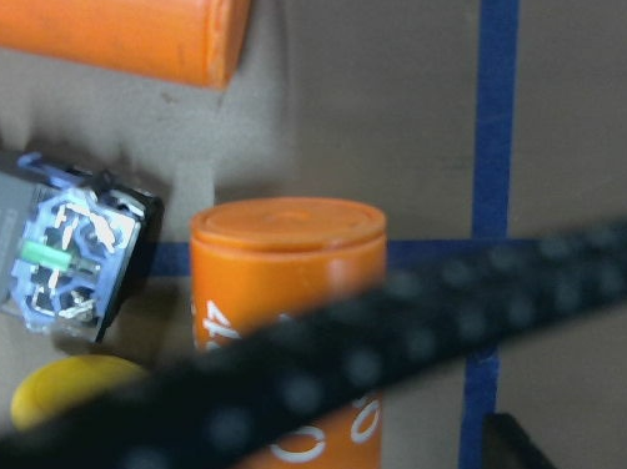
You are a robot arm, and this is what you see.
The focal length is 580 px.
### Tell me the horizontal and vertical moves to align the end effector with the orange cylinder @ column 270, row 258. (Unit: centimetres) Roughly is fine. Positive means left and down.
[2, -6]

